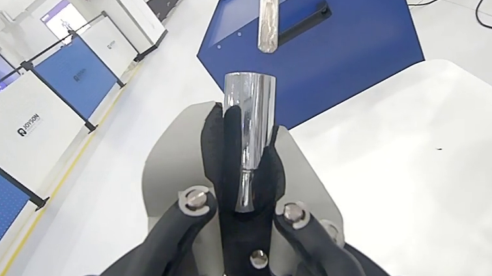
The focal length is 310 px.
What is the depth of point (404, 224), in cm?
37.3
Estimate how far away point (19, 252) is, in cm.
254.8
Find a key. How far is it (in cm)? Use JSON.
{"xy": [268, 7], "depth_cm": 12.7}
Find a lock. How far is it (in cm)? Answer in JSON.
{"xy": [247, 124], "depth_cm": 10.9}
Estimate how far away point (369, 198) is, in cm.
42.6
